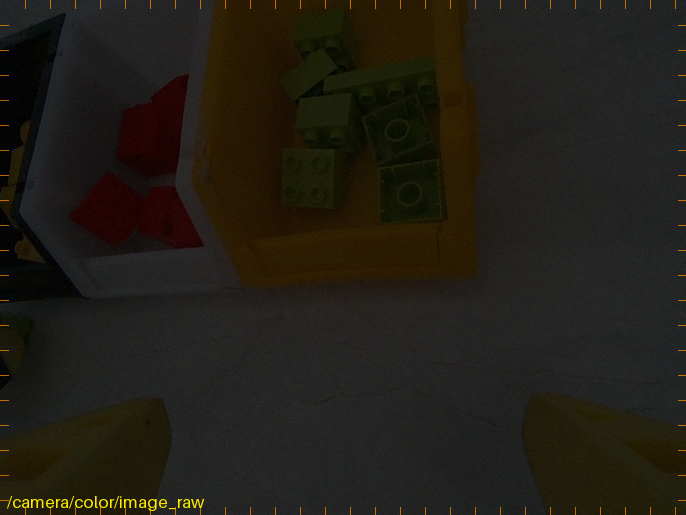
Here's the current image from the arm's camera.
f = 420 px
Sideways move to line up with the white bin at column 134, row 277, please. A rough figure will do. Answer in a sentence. In the left-right direction, the white bin at column 134, row 277 is displaced from the claw by 12 centimeters to the left.
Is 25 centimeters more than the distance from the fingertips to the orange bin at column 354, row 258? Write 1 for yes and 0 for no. 1
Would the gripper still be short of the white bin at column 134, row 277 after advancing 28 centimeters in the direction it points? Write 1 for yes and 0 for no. 0
